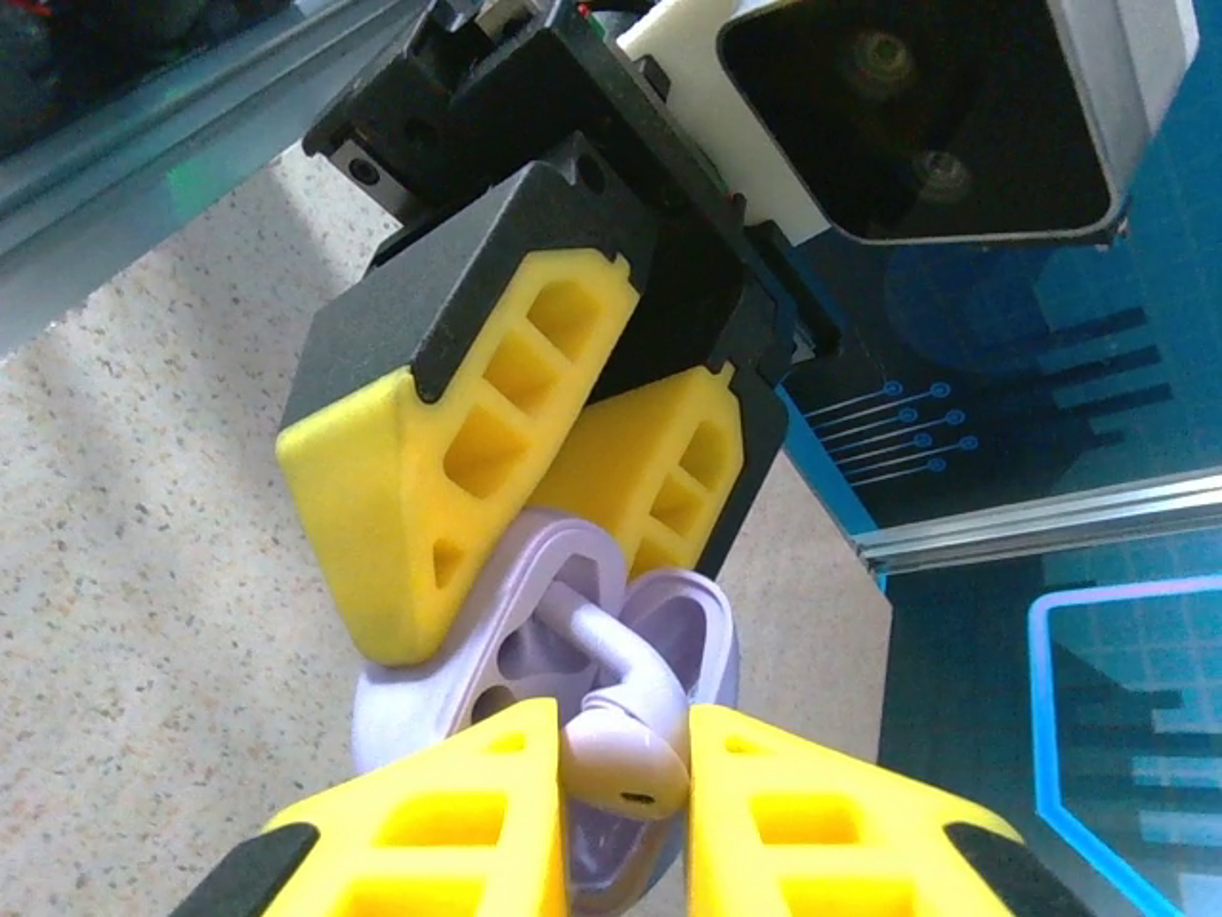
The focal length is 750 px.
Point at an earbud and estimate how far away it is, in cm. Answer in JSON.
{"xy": [625, 753], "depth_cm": 8.2}
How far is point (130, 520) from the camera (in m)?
0.285
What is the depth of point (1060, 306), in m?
0.619
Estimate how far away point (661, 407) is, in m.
0.124
